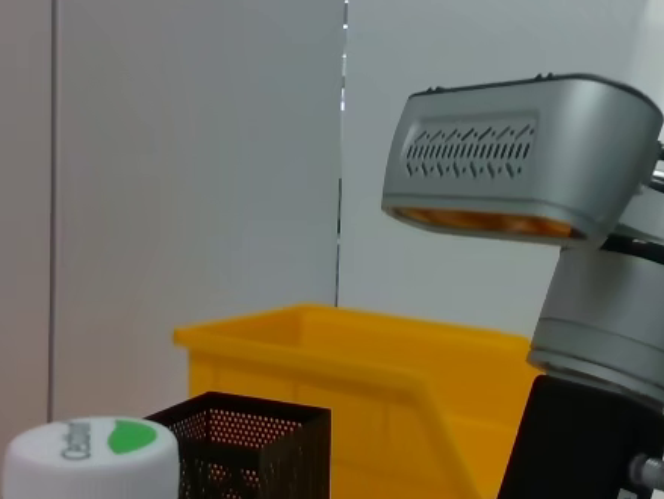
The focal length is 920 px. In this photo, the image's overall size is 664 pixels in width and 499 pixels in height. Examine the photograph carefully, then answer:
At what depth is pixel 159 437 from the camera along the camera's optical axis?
0.609ft

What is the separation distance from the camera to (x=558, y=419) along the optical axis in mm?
316

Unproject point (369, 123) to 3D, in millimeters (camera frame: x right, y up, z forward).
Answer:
(40, 133, 961)

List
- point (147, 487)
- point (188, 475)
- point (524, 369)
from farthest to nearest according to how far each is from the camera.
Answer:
point (524, 369)
point (188, 475)
point (147, 487)

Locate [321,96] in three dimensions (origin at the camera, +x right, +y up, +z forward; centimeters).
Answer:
(-1.1, 15.6, 93.1)

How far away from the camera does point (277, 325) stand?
66.3 centimetres

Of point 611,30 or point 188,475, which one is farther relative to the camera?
point 611,30

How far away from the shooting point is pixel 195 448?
1.326ft

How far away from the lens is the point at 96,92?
0.655 meters

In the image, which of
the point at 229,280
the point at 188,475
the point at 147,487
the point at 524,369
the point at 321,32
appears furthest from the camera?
the point at 321,32

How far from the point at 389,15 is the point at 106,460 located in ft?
2.722

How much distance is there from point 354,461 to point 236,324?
14.6 centimetres

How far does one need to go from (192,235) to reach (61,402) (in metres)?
0.178

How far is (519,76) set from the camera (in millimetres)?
896

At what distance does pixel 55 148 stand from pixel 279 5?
30.8 centimetres

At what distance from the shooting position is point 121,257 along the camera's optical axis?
692 millimetres

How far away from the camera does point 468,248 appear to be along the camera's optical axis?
93.0cm

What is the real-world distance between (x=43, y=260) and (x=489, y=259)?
460 mm

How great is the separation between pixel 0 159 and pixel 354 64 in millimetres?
462

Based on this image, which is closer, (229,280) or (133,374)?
(133,374)

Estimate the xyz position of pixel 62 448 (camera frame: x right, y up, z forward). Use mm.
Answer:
(-50, -37, 173)

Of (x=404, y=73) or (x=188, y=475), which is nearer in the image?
(x=188, y=475)

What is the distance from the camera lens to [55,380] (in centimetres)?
64.4
